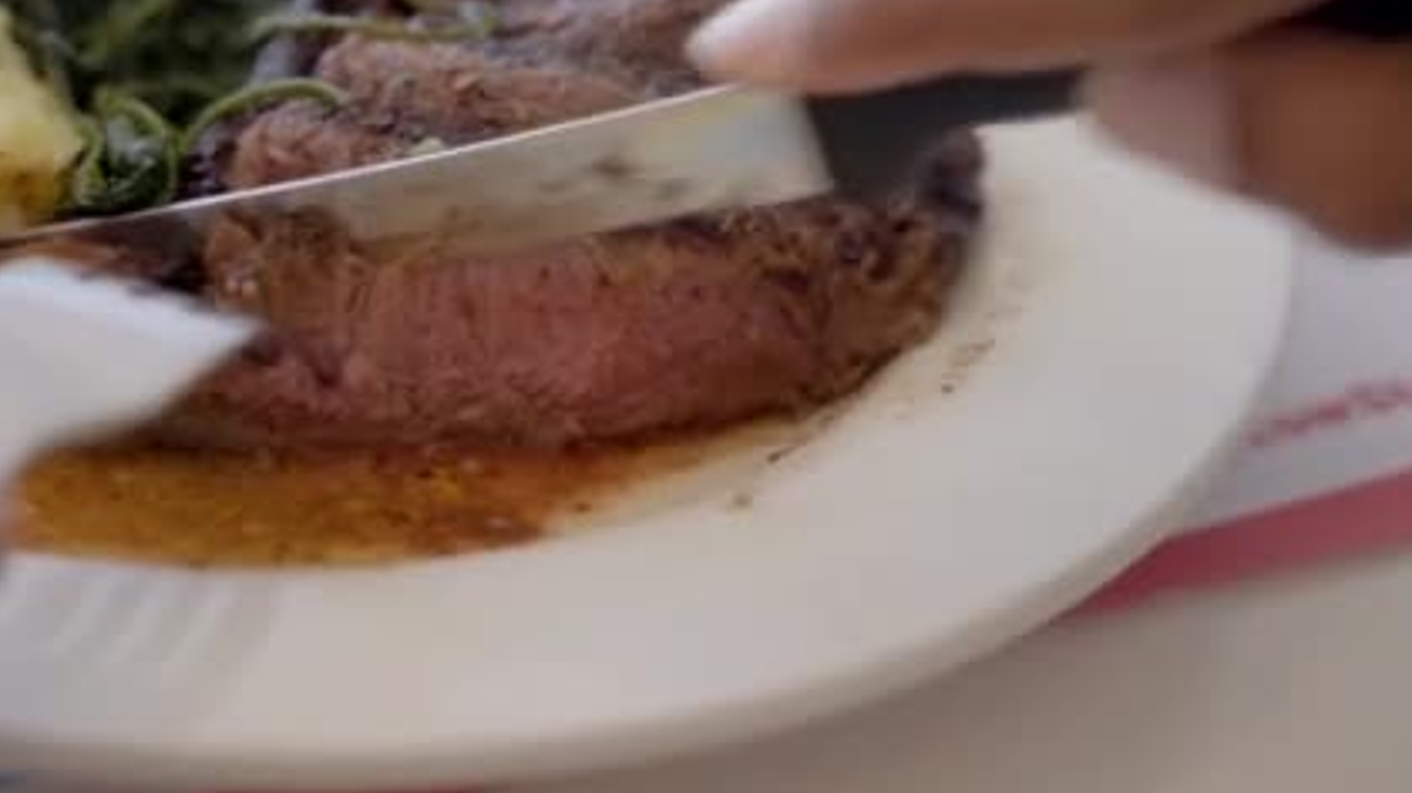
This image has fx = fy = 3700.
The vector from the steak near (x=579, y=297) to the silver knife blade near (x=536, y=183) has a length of 30 millimetres.
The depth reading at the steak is 496 millimetres.
